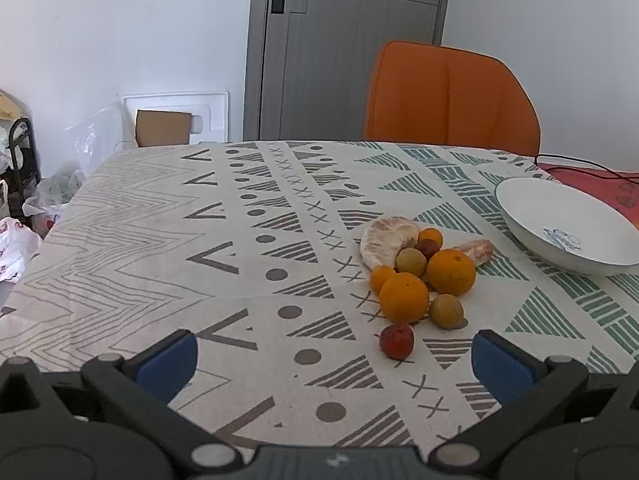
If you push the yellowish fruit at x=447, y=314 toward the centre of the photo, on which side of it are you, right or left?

Right

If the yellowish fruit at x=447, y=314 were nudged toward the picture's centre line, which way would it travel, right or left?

Left

